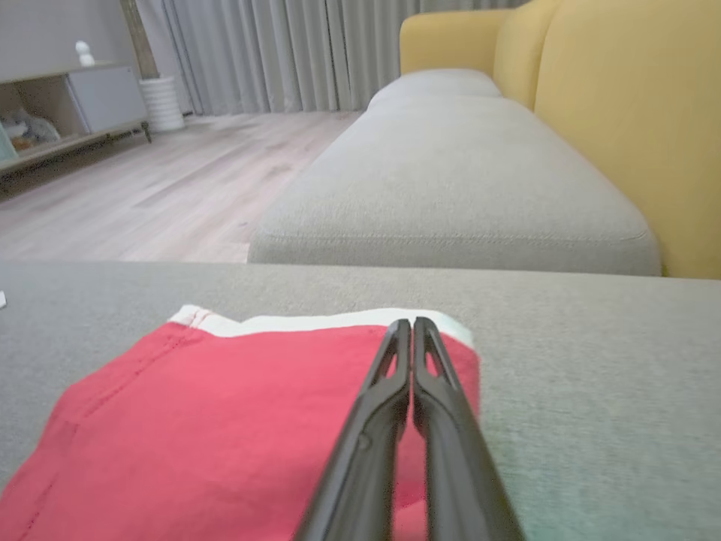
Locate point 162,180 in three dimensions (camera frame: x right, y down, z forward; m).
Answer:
(-0.957, -0.433, 1.970)

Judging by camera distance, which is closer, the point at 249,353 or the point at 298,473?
the point at 298,473

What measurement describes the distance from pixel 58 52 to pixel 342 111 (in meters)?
1.889

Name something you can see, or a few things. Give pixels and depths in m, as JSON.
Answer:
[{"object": "yellow backrest", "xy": [716, 134], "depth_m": 0.371}, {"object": "folded garment", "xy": [227, 421], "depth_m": 0.127}, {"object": "low cabinet", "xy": [16, 112], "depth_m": 2.166}]

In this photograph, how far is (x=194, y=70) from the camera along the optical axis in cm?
352.6

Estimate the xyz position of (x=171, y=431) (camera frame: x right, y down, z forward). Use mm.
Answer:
(-62, 54, 127)

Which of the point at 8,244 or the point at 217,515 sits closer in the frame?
the point at 217,515

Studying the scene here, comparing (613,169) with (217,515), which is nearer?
(217,515)

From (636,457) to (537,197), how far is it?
395mm

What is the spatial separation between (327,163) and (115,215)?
51.38 inches

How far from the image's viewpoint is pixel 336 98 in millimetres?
3429

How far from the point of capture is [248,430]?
0.122 metres

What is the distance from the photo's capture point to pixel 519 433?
157 mm

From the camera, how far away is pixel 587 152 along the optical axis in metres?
0.736

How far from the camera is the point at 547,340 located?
0.693 ft

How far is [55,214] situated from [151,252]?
2.440ft

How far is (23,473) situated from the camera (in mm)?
135

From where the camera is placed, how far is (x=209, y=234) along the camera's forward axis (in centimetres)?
135.7
